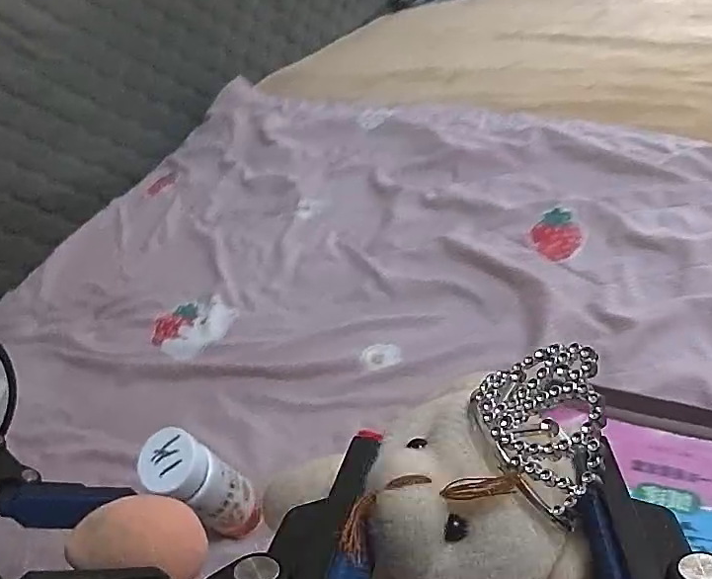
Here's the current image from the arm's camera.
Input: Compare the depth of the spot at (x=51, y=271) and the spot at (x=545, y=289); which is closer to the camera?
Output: The spot at (x=545, y=289)
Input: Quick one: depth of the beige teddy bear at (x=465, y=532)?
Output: 8.9 centimeters
